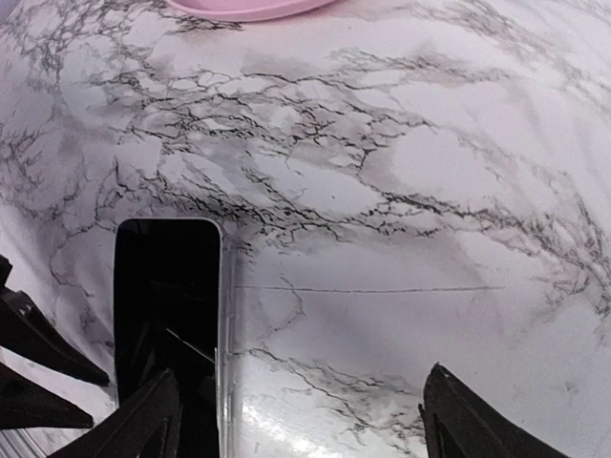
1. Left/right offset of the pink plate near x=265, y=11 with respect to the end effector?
Left: 2.2 cm
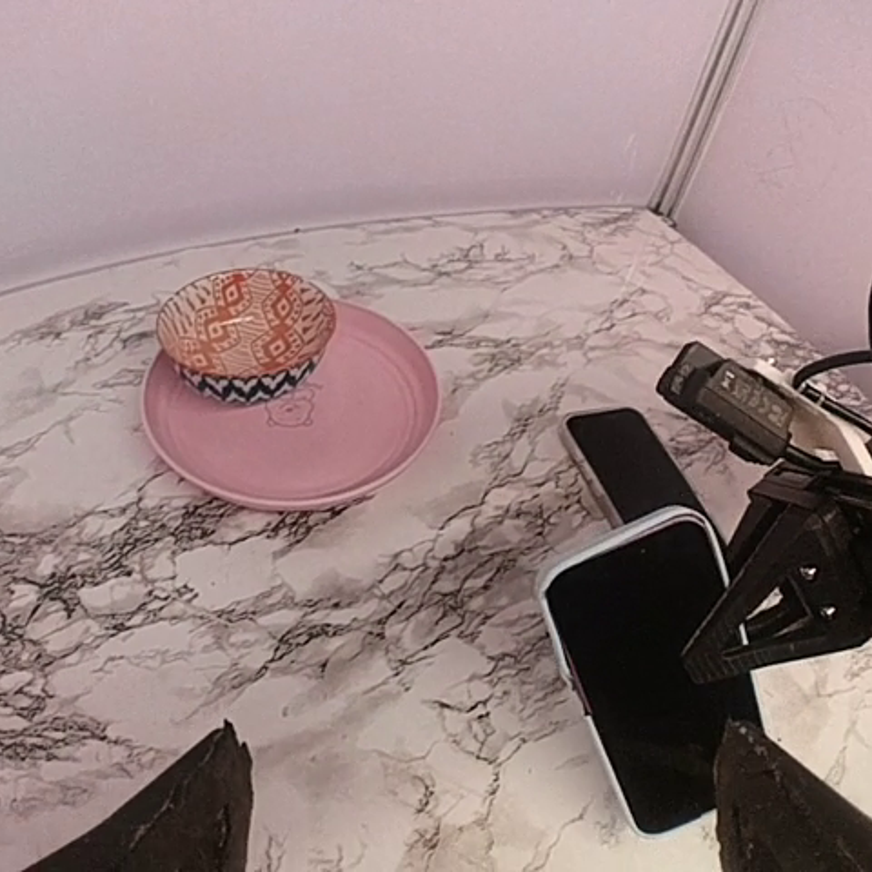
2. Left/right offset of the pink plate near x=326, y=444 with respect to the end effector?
Left: 9.8 cm
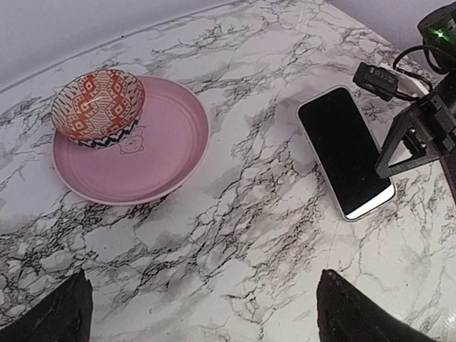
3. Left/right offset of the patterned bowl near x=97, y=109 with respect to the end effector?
Left: 14.2 cm
